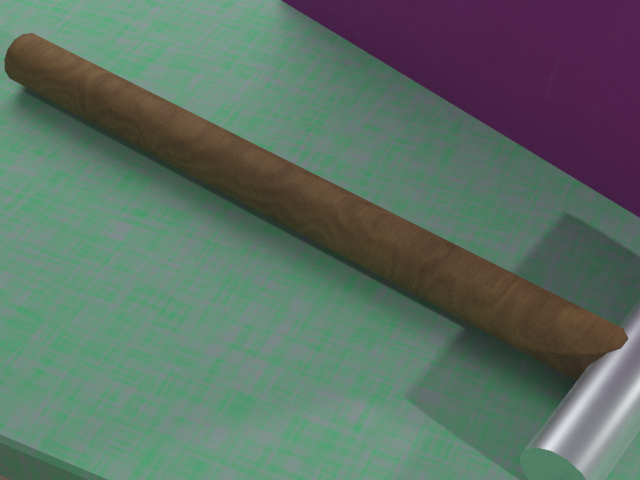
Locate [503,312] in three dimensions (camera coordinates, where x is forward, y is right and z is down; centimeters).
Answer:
(42.1, 6.7, 2.7)

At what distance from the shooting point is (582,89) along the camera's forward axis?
469 millimetres

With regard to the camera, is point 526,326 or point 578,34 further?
point 578,34

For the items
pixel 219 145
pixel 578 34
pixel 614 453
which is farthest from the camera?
pixel 219 145

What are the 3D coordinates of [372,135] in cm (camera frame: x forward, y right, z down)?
(52.5, 2.4, -4.8)

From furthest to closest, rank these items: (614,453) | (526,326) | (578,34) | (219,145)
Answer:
(219,145) → (578,34) → (526,326) → (614,453)

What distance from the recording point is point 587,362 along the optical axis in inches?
15.97

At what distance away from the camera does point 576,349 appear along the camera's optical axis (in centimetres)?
40.7

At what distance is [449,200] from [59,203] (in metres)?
0.169

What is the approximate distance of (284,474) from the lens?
0.400 metres

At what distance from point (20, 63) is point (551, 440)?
30.8cm

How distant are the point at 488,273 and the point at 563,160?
9.6cm

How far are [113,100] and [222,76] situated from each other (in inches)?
2.67

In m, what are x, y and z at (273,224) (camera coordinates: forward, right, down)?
(0.487, -0.020, -0.007)

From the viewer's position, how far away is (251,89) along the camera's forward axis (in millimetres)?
552

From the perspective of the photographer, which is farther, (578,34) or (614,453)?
(578,34)

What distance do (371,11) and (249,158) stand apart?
11.6 cm

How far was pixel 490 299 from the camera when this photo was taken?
423 millimetres

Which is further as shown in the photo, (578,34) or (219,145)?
(219,145)

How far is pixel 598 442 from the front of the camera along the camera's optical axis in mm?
376

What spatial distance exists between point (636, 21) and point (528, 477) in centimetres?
17.3

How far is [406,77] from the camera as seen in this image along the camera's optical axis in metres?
0.554

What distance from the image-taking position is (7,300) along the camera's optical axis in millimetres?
462
